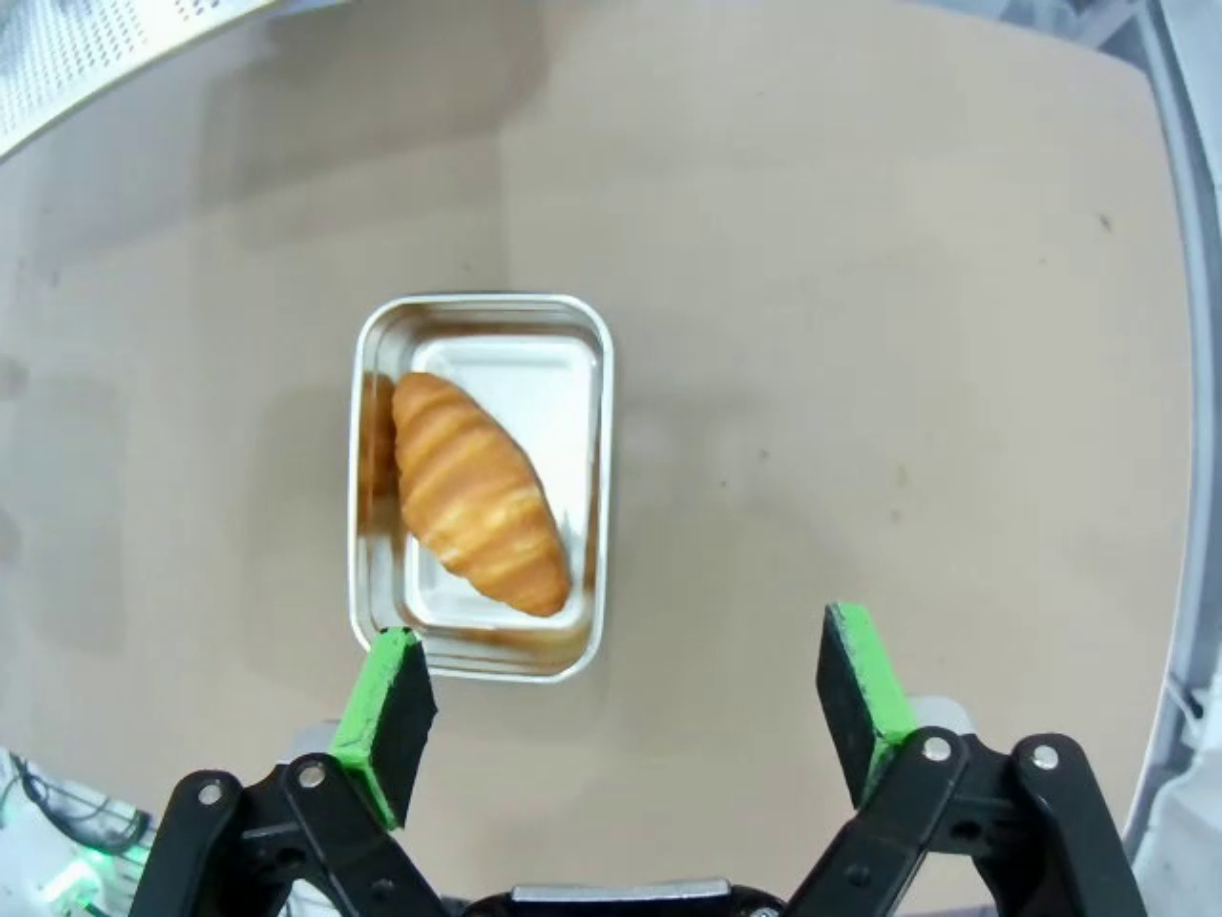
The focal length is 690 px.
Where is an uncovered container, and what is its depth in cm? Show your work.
Position in the image: (531, 354)
Edge pixels: (471, 677), (486, 295)
Span in the image = √((486 − 471)² + (677 − 295)²) = 382 px
Physical span ≈ 19.9 cm
Depth = focal length × physical span / span in the image = 690 × 19.9 / 382 = 35.9 cm
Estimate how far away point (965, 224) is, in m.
0.359
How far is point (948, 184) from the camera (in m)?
0.359
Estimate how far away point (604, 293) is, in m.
0.372
